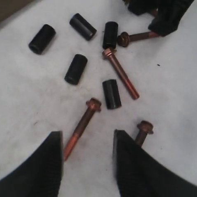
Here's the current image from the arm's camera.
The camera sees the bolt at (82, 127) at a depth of 21.6 cm.
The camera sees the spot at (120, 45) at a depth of 25.8 cm.
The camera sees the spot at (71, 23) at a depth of 23.7 cm.
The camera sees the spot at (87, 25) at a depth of 23.5 cm.
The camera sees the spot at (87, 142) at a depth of 22.9 cm.
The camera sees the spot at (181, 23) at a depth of 29.4 cm.
